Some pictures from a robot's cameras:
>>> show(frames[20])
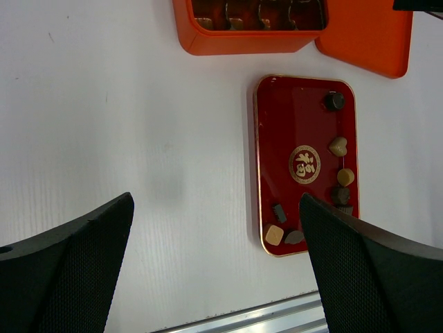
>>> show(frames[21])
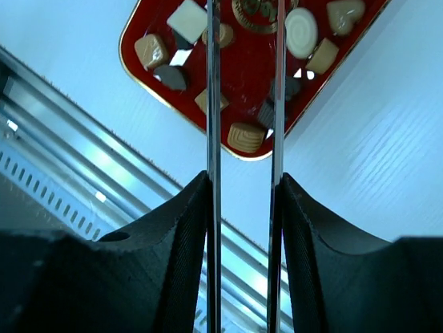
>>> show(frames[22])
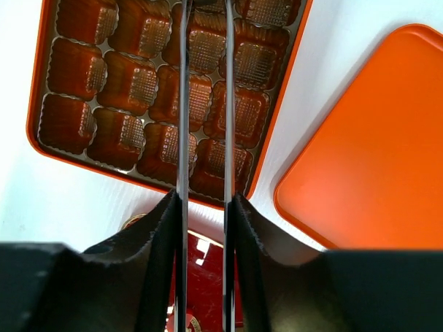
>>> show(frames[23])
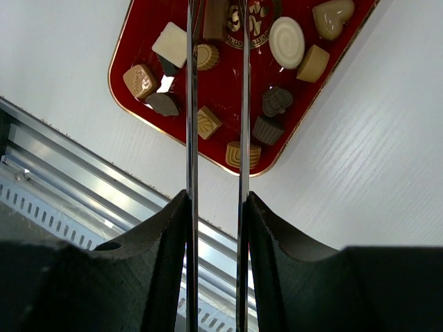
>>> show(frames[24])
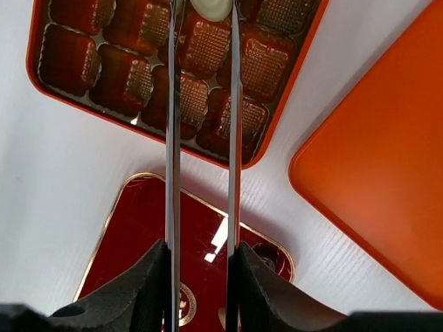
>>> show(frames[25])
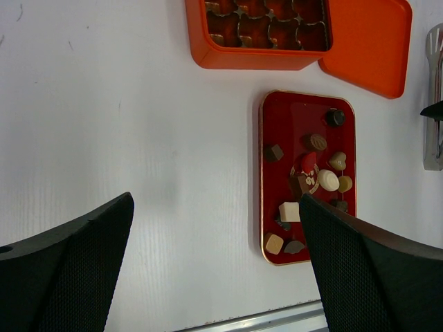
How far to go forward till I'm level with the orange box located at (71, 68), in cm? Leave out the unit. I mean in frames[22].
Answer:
12.8
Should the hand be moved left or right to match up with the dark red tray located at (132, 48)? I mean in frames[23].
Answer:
left
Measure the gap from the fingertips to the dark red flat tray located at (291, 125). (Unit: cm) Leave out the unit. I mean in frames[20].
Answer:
26.5
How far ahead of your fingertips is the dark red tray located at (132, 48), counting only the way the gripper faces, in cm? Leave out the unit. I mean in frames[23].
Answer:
15.1
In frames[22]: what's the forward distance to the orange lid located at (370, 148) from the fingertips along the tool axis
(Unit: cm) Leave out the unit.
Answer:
8.1
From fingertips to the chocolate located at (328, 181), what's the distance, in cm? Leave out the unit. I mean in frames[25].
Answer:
30.3
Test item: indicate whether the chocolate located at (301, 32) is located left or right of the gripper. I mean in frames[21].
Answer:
right
